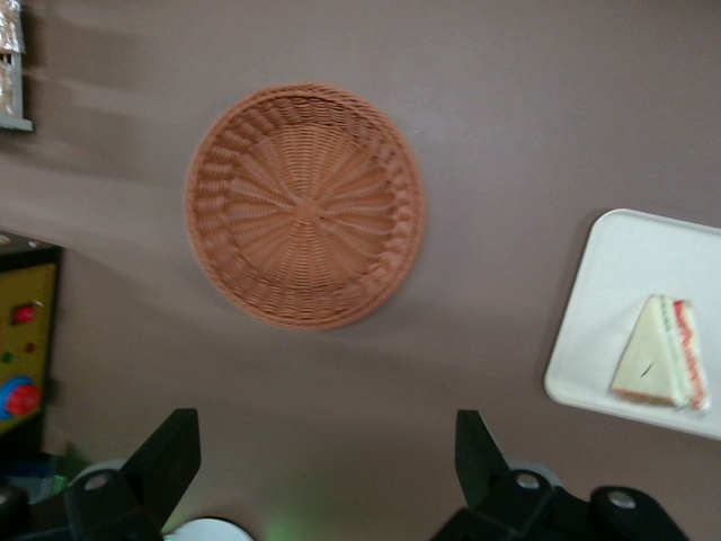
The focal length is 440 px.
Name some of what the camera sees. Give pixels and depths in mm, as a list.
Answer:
- tray [608, 317]: 570 mm

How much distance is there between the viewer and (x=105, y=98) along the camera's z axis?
1.874 feet

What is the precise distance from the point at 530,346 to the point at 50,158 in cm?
69.9

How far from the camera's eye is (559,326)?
57.9cm

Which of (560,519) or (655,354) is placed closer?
(560,519)

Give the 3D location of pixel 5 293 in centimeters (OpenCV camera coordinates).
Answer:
(-43.7, 2.1, 53.0)

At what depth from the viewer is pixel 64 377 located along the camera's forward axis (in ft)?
2.127

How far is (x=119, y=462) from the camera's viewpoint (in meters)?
0.667

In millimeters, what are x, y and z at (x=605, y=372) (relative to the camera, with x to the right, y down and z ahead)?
(325, 129, 583)

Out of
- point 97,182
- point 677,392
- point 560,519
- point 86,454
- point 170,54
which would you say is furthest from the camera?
point 86,454

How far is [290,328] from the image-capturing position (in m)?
0.553

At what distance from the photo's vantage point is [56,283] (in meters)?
0.622

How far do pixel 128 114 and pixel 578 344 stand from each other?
66.9 centimetres

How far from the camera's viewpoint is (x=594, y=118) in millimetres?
531

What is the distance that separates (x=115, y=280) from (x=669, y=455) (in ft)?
2.657

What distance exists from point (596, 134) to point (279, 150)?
39.3 centimetres

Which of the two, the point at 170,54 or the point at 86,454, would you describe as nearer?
the point at 170,54

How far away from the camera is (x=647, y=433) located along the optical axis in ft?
1.953
